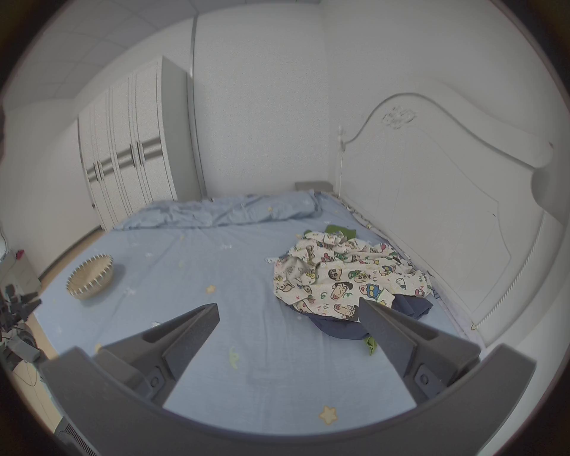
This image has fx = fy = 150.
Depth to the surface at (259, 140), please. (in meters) 1.597 meters
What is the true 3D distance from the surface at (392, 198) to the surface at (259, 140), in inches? 59.7 inches
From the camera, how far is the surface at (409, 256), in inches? 20.3 inches
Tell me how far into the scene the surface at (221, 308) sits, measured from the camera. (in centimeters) 37.7 centimeters
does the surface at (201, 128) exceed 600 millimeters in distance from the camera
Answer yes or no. yes
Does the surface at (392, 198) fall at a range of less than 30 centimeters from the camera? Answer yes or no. no
